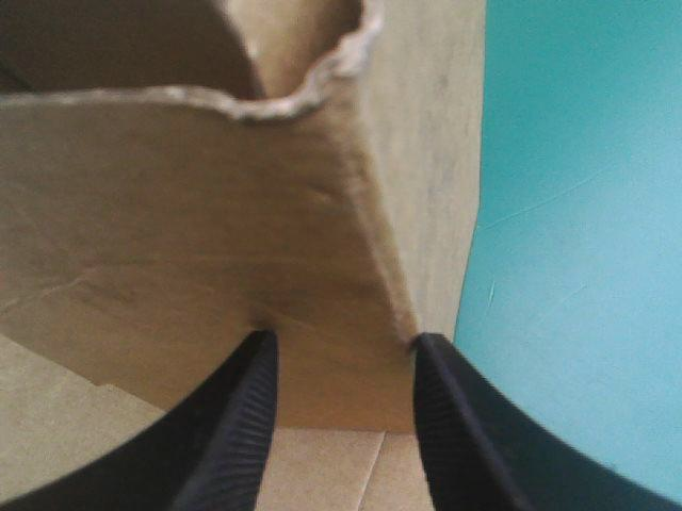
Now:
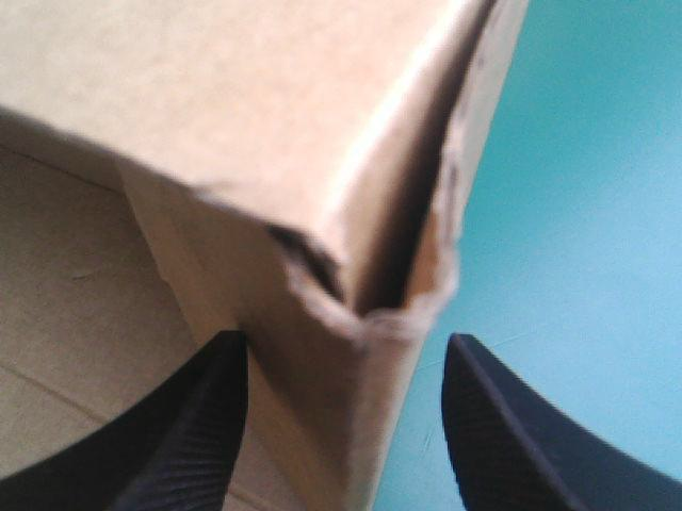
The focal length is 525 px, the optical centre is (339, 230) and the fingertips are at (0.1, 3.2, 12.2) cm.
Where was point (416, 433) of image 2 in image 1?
[481, 288]
